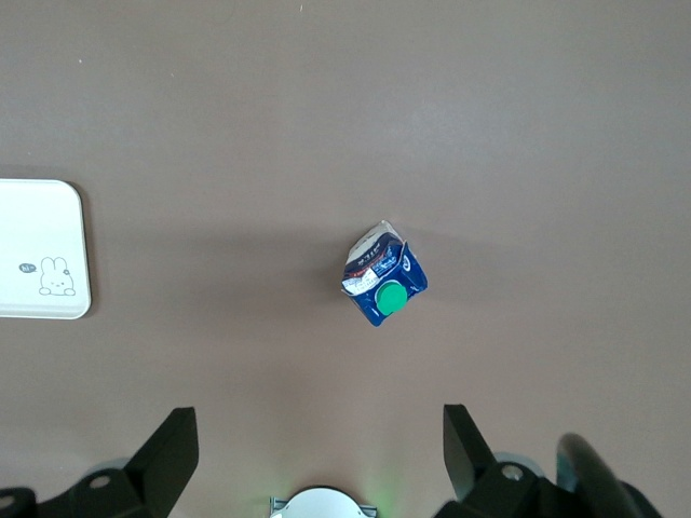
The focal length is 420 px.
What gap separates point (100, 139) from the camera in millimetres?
617

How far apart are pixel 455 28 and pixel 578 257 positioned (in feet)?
1.225

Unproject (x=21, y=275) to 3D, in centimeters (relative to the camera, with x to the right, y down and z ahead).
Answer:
(-52.4, 2.4, 66.3)

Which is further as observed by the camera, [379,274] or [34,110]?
[34,110]

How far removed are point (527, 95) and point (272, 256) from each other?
0.433 metres

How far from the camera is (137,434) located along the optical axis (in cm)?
71.8

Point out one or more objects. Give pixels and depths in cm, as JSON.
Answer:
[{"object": "tray", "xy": [43, 263], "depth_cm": 65.6}, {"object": "milk", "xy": [382, 286], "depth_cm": 43.5}]

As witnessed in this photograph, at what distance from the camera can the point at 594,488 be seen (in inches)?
3.76

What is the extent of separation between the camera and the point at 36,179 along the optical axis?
0.633m

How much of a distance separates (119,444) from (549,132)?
860mm

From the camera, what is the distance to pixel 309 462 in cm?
71.3

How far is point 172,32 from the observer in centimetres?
58.3

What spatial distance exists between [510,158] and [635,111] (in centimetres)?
17.9

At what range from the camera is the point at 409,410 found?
684 mm

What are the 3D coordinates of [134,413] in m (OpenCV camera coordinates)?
(-0.366, 0.263, 0.710)

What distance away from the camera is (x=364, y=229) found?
0.628 meters

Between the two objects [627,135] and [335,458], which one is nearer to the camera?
[627,135]

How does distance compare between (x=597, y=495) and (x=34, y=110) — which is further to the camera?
(x=34, y=110)
